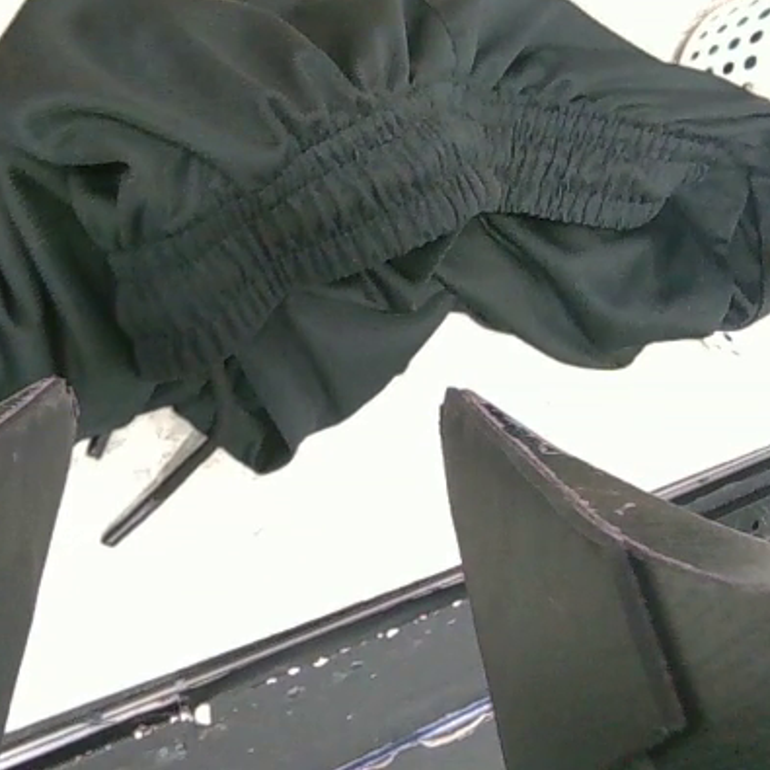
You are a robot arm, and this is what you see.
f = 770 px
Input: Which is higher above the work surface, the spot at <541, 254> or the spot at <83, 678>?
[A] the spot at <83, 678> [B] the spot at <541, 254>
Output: [B] the spot at <541, 254>
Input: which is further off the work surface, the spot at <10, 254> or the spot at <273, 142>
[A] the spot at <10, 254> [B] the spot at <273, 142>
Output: [B] the spot at <273, 142>
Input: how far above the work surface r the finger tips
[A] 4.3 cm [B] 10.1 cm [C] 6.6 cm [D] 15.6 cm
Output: [D] 15.6 cm
